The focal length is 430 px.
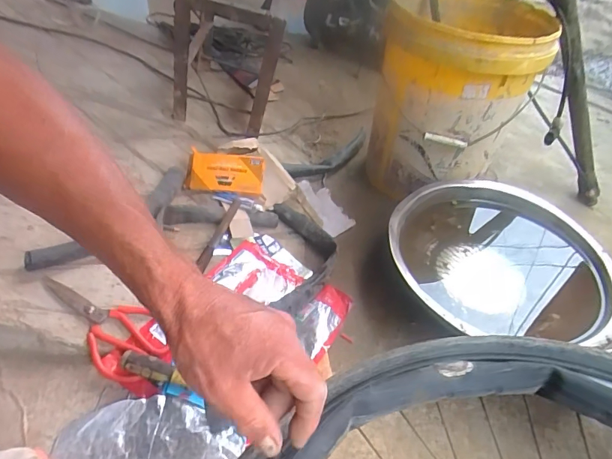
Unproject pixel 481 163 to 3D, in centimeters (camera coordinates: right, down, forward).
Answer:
(35.9, -13.5, 88.0)

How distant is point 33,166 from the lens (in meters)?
0.288

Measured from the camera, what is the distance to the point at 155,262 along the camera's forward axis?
290 millimetres

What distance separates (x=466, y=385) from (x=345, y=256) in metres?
0.471

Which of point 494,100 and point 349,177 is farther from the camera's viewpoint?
point 349,177

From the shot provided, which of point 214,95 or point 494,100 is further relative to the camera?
point 214,95

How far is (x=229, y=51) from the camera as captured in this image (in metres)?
1.298

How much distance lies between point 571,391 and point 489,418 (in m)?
0.279

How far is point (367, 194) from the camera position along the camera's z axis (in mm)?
951

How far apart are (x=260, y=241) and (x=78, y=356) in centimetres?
33.7

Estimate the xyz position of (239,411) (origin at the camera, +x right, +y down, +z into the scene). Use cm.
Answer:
(-4.3, 11.9, 28.0)

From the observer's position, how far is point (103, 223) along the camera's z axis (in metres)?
0.289

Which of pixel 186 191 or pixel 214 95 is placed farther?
pixel 214 95

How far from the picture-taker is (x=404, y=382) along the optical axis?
0.376 metres

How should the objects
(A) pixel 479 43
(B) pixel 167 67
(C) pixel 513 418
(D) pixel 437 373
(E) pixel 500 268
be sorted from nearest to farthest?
1. (D) pixel 437 373
2. (C) pixel 513 418
3. (A) pixel 479 43
4. (E) pixel 500 268
5. (B) pixel 167 67

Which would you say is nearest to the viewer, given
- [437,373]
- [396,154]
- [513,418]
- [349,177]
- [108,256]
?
[108,256]

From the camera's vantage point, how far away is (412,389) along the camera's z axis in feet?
1.227

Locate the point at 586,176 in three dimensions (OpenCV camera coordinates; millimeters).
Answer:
(707, -134, 1083)

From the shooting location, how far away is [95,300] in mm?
631

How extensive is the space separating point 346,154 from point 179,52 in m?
0.429

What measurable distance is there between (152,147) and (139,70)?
0.342 m

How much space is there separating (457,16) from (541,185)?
0.509m

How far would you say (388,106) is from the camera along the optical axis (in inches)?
33.16
